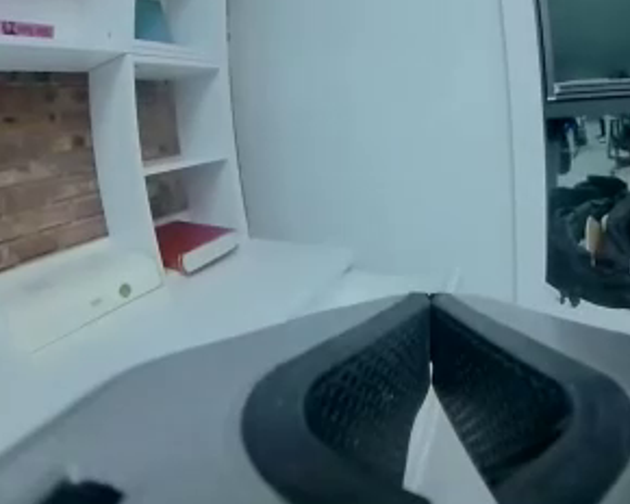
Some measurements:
Report the depth value at the point at <366, 227>. Answer in cm. Number only.

115.4

Which is closer: the point at <426, 200>, the point at <481, 72>?

point at <481, 72>

From the camera's point of view, is the point at <181, 111> or the point at <350, 329> farther away?

point at <181, 111>

